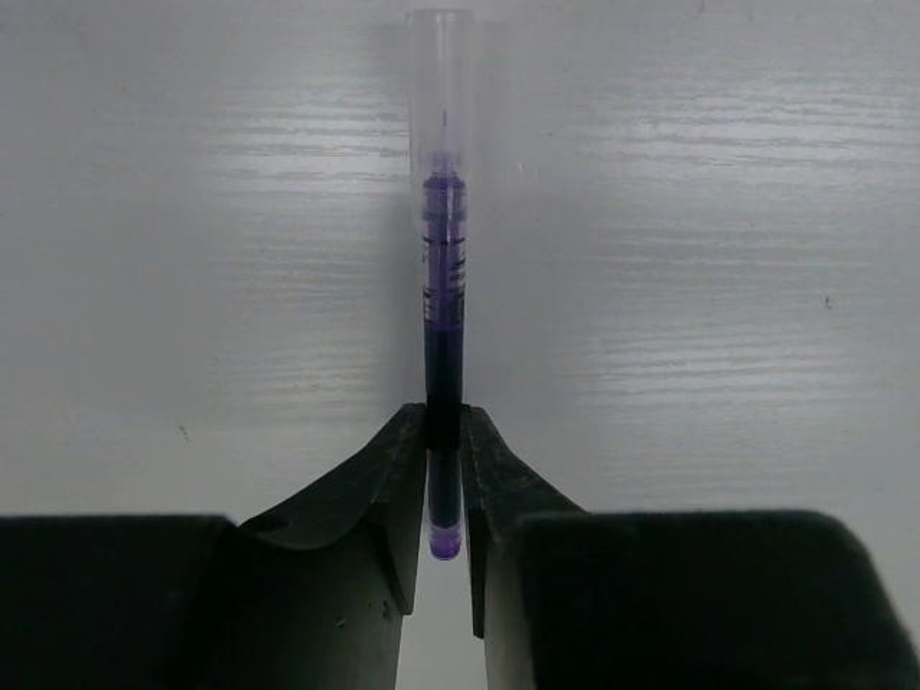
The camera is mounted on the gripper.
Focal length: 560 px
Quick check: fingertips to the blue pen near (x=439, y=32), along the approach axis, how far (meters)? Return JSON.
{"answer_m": 0.049}
